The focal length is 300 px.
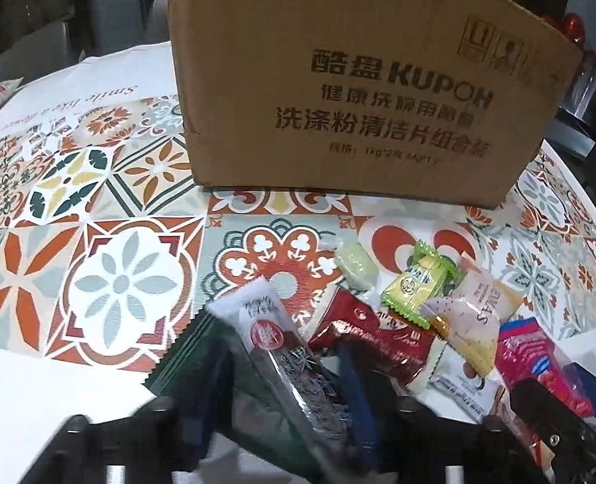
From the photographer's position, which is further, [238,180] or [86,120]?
[86,120]

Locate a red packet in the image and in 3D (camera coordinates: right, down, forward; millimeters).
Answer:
(381,339), at (36, 41, 122)

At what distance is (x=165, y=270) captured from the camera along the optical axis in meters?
0.154

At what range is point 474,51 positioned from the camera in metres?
0.111

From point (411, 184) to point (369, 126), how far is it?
0.187 ft

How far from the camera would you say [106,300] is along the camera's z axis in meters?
0.140

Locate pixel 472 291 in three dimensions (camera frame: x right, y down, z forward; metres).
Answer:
(0.087, 0.023, 0.131)

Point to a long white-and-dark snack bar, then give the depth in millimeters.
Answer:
(288,355), 105 millimeters

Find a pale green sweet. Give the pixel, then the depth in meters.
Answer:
[354, 260], 0.158 meters

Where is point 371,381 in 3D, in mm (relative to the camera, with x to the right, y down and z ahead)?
(25, 45, 90)

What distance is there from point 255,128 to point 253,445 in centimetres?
15.2

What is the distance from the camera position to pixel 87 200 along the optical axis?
0.184m

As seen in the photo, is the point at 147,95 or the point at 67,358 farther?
the point at 147,95

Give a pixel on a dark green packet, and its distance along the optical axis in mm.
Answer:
[185, 355], 116 mm

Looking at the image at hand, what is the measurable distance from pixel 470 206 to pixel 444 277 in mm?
95

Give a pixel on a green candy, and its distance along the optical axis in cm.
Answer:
(416,285), 14.9 cm

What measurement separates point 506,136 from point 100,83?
491mm

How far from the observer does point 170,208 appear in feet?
0.597

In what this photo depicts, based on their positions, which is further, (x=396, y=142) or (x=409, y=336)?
(x=396, y=142)

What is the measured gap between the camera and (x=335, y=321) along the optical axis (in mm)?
128

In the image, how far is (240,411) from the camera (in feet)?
0.343

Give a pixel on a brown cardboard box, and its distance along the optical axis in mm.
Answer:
[366, 68], 126 mm

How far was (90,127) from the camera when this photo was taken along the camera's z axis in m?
0.251
